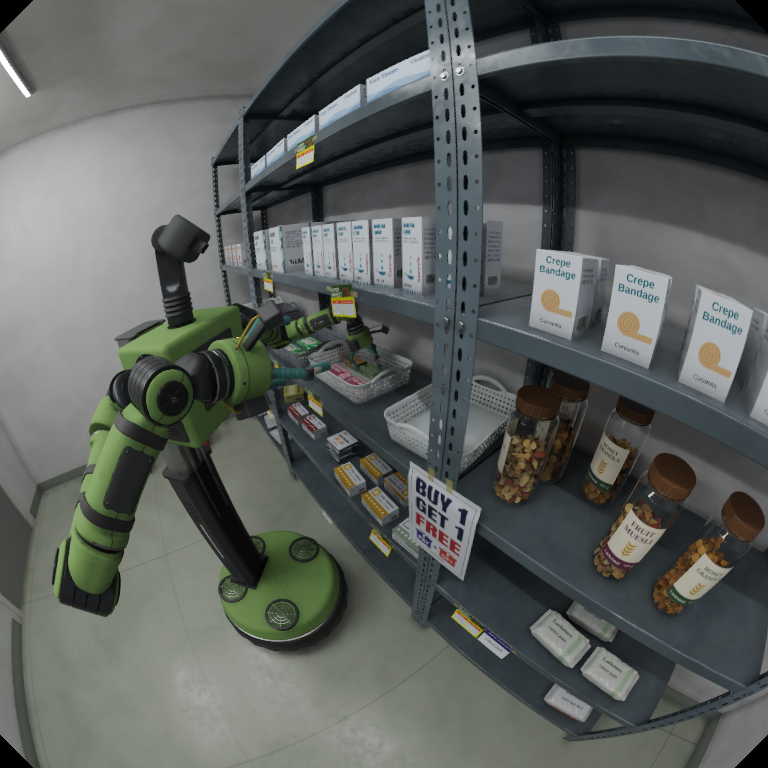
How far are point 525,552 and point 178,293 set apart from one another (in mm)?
853

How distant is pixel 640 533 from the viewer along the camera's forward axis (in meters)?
0.337

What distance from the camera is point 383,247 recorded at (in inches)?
24.24

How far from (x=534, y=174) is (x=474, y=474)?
29.86 inches

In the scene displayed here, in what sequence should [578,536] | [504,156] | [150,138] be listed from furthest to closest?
[150,138] → [504,156] → [578,536]

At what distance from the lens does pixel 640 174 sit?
1.288ft

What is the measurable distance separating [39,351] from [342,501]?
8.092ft

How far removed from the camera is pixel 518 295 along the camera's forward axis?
59.5 centimetres

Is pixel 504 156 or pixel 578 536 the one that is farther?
pixel 504 156

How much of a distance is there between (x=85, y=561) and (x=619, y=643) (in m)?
1.209

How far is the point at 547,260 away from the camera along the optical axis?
1.141 ft

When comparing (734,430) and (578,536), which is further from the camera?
(578,536)

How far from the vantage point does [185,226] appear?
16.93 inches

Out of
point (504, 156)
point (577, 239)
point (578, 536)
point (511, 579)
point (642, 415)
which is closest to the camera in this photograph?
point (642, 415)

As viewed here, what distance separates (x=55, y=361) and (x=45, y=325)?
0.926 ft

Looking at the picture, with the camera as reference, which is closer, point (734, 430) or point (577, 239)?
point (734, 430)

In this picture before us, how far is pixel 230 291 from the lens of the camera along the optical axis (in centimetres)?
217.4

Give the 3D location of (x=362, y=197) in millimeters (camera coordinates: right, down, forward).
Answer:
(-88, -764, 1127)

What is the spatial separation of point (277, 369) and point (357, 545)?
48.98 inches

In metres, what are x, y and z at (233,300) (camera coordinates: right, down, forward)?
(-1.186, -0.658, 2.217)

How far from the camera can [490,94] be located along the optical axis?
33.3cm

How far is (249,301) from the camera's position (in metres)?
2.305

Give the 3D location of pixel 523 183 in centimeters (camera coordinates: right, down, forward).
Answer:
(35.3, -50.8, 62.6)
